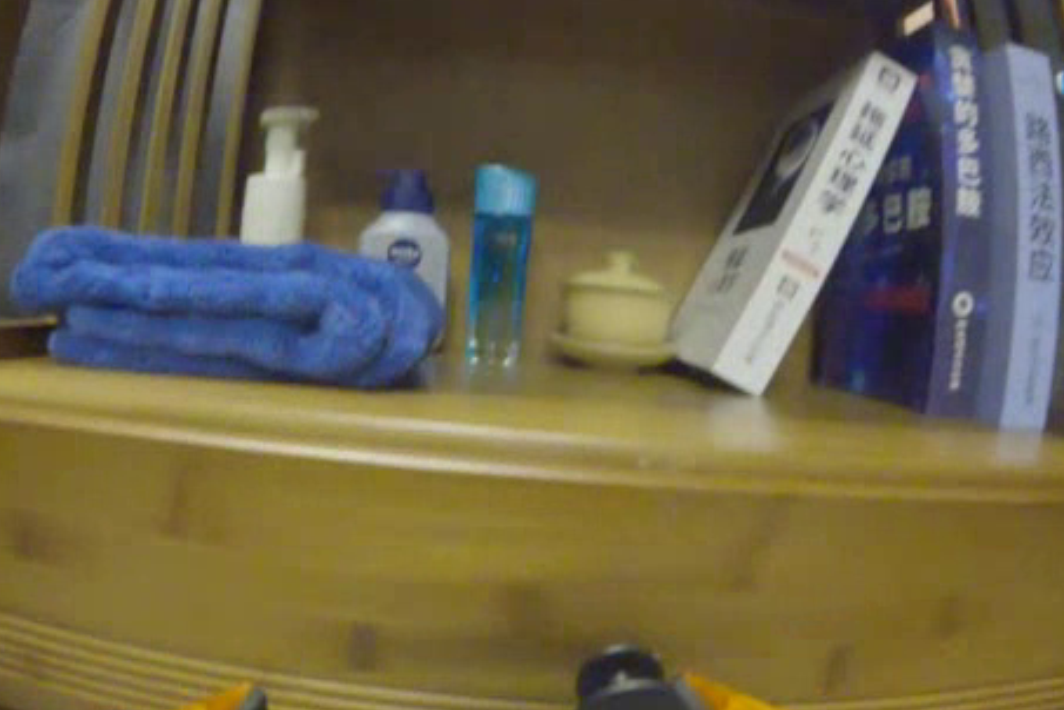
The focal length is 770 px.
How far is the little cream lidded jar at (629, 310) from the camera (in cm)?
49.1
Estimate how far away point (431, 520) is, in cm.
21.6
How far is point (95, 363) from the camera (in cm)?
28.6
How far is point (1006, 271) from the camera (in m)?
0.348
